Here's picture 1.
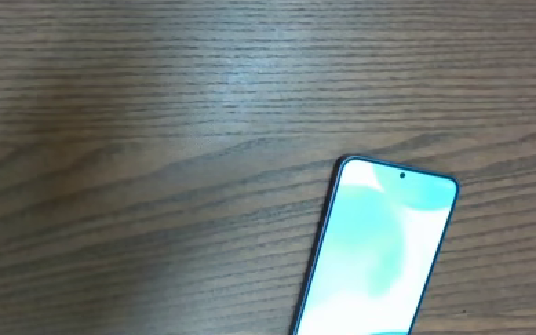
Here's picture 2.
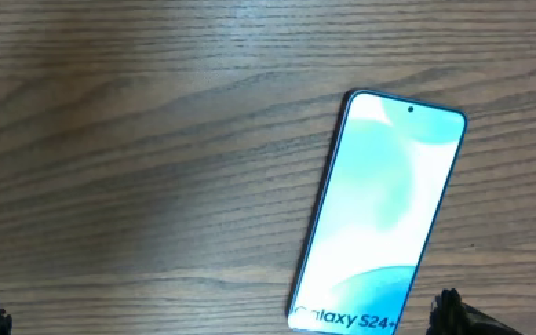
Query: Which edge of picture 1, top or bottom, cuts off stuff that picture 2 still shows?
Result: bottom
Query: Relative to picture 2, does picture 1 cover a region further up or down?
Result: up
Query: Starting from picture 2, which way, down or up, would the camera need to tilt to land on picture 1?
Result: up
